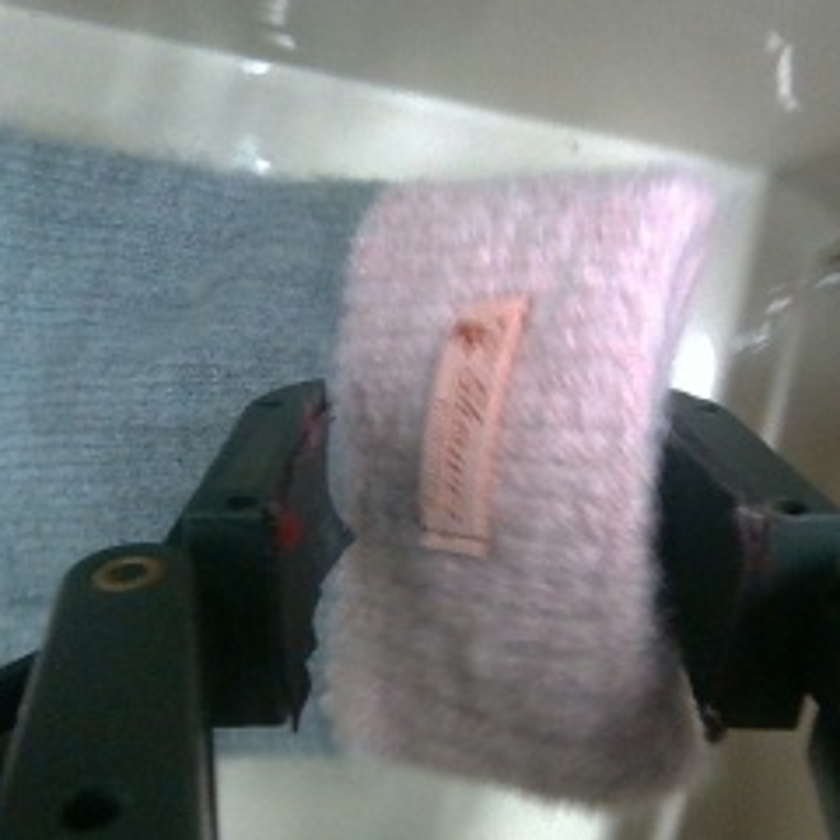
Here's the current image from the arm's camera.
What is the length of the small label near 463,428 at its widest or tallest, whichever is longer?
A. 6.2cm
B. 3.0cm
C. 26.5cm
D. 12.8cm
B

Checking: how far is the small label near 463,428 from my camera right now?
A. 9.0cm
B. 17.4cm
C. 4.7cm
A

